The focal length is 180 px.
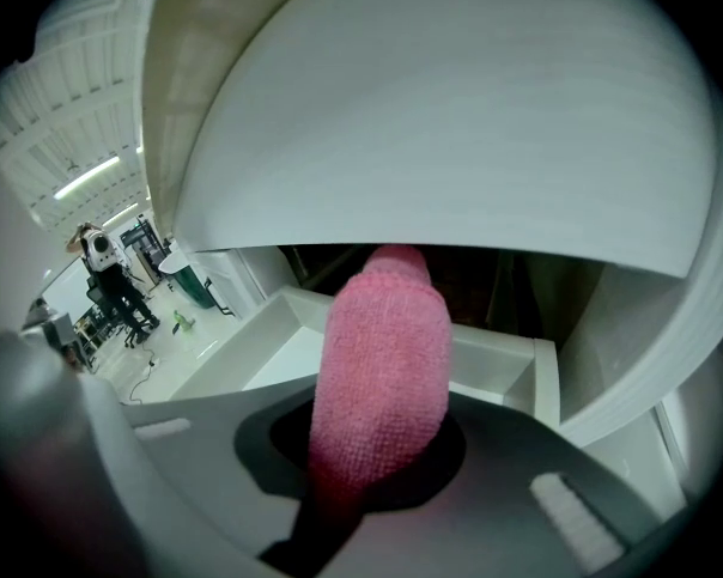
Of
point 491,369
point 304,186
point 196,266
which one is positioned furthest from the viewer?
point 196,266

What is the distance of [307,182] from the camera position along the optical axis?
59 mm

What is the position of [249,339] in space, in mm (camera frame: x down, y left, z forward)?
(56, 122, 175)

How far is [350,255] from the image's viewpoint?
1.128ft

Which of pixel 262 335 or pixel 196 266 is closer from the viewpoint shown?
pixel 262 335

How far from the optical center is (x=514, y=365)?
3.42 inches

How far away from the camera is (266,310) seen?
0.188 meters

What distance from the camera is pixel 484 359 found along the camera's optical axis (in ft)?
0.326

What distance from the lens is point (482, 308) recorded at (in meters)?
0.552

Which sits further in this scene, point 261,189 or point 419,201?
point 261,189

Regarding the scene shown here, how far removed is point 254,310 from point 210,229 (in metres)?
0.103

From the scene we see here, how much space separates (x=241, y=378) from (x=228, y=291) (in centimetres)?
18.2

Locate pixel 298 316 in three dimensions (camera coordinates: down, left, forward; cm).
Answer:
(3.6, 8.0, 22.2)

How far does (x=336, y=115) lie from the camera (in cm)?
3.8

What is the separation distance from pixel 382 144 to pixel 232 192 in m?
0.100

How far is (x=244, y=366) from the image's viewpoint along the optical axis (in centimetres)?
17.2

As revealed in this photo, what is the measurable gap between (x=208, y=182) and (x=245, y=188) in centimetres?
5.9

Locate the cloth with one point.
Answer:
(384,363)

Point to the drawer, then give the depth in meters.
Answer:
[502, 352], 0.089 meters
